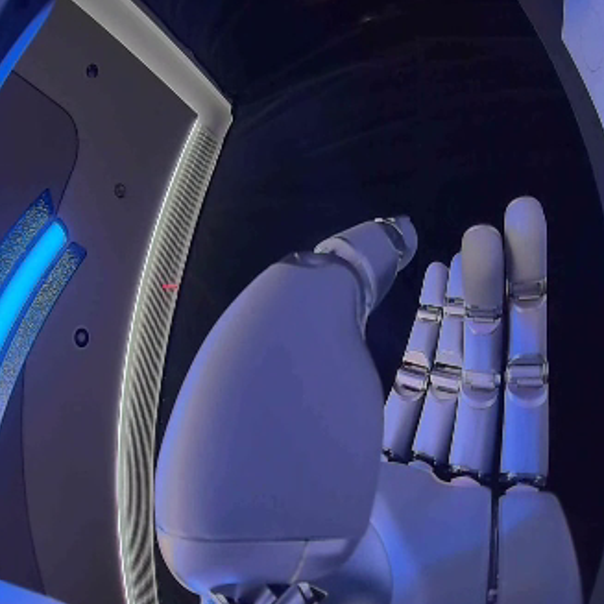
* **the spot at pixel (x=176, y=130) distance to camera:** 1277 millimeters
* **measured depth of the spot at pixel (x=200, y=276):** 1225 millimeters
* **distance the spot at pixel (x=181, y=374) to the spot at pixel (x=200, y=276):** 384 millimeters
